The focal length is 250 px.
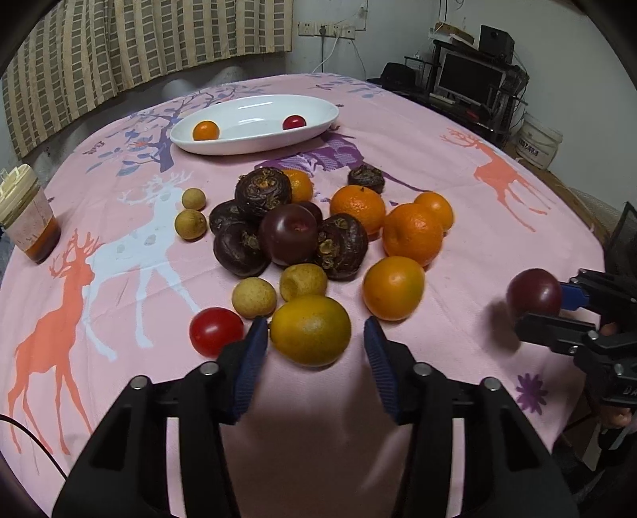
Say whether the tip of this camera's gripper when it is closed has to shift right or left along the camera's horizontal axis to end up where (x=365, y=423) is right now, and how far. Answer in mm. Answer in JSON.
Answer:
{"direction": "right", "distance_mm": 26}

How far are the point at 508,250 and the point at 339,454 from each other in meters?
0.224

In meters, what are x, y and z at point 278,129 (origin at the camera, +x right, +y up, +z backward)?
(-0.054, 0.198, -0.325)

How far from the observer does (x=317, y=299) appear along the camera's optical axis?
0.392 feet

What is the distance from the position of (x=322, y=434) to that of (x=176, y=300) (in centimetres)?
12.5

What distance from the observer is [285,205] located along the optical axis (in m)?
0.152

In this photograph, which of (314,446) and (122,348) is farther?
(122,348)

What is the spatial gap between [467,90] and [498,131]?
1.714 feet

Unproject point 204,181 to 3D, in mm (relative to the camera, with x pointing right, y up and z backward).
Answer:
(-120, 87, -236)

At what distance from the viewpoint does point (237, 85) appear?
552mm

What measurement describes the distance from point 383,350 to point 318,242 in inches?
3.36

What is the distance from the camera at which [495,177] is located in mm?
275

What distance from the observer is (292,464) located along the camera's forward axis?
9.0 centimetres

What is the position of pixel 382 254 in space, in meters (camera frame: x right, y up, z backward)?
(0.050, 0.006, -0.178)

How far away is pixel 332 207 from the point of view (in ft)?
0.590

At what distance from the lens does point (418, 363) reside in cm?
7.7

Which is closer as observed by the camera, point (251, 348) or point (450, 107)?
point (251, 348)

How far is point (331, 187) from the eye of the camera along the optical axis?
231 mm

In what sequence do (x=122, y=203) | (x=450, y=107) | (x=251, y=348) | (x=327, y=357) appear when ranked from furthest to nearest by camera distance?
(x=450, y=107) → (x=122, y=203) → (x=327, y=357) → (x=251, y=348)

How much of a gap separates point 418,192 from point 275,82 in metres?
0.611

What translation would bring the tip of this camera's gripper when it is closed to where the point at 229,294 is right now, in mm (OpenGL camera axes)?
(-56, 13, -24)

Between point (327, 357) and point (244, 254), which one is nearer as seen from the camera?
point (327, 357)

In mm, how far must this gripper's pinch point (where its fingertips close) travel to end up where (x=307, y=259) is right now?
42

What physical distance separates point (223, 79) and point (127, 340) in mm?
1188

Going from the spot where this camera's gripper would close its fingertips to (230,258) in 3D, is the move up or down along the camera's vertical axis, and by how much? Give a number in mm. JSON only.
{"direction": "up", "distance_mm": 37}

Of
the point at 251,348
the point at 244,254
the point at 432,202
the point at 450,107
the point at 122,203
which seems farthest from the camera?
the point at 450,107

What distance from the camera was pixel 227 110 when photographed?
0.367 meters
